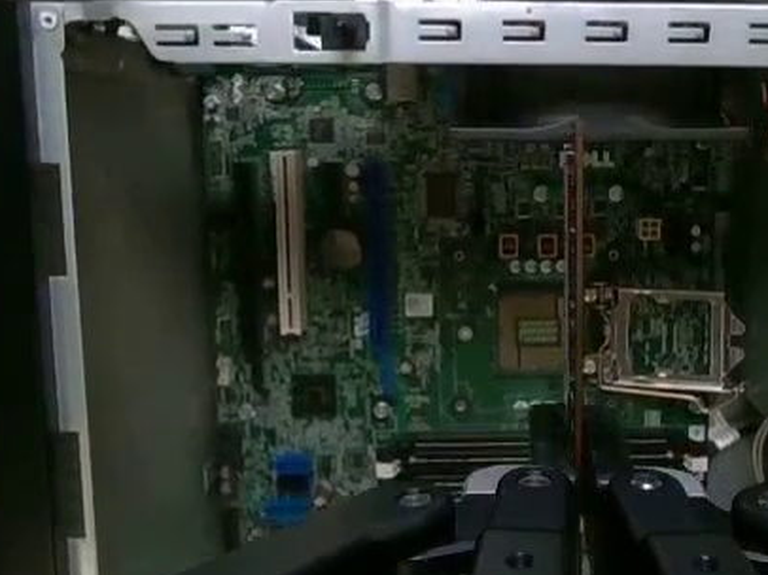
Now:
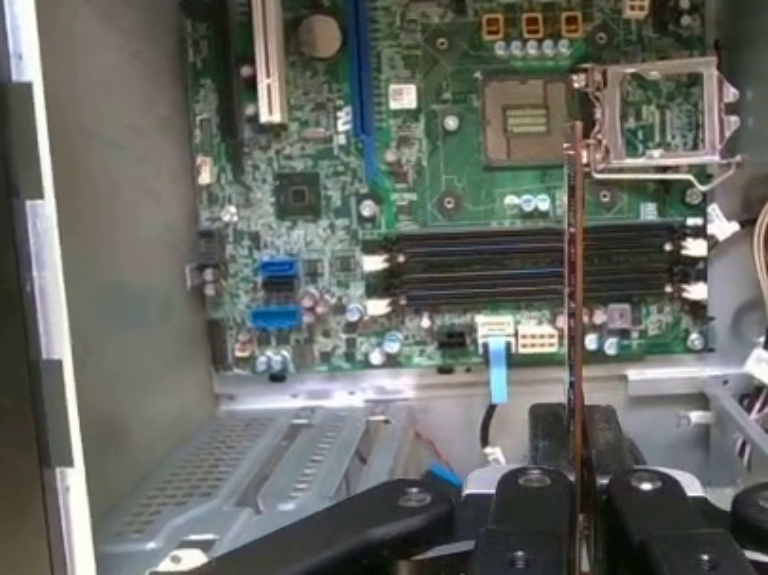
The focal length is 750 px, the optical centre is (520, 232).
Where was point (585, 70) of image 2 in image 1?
[597, 287]
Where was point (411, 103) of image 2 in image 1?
[427, 311]
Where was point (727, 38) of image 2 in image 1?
[734, 260]
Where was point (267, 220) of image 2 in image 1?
[284, 417]
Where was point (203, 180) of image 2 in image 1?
[222, 381]
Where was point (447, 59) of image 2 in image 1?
[463, 271]
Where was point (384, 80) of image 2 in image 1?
[401, 289]
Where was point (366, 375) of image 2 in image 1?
hidden
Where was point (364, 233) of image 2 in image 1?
[377, 433]
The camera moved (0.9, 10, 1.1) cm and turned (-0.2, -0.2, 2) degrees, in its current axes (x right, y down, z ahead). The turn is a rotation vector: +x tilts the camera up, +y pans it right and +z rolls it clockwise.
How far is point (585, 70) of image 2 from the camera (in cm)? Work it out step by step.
Match in image 1: (597, 287)
Lens distortion: small
Corrected for the turn = (597, 287) rotated by (0.2, 0.2, -2) degrees = (601, 282)
Disparity in y = 282 - 70 = 212 px
Pixels from centre = 282 - 232 = 50 px
Depth = (focal length * move down - pixels from centre * move ahead) / disparity = (750 * 10 - 50 * 1.1) / 212 = (7500 - 55) / 212 = 7445 / 212 = 35.1 cm
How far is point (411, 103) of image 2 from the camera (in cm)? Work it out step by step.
Match in image 1: (427, 311)
Lens distortion: small
Corrected for the turn = (427, 311) rotated by (0.2, 0.2, -2) degrees = (432, 311)
Disparity in y = 311 - 103 = 208 px
Pixels from centre = 311 - 232 = 79 px
Depth = (focal length * move down - pixels from centre * move ahead) / disparity = (750 * 10 - 79 * 1.1) / 208 = (7500 - 86.9) / 208 = 7413.1 / 208 = 35.6 cm
